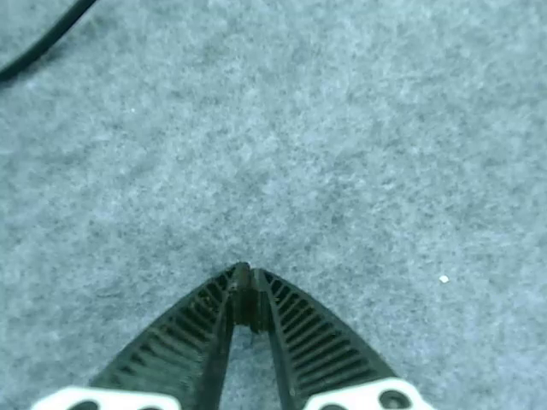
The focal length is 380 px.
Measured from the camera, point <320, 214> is 123 mm away.
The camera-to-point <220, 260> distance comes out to 125 mm.
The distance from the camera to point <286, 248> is 124 mm.
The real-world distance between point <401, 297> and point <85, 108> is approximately 122 mm.
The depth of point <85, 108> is 131 mm.
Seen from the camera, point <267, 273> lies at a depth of 117 mm.
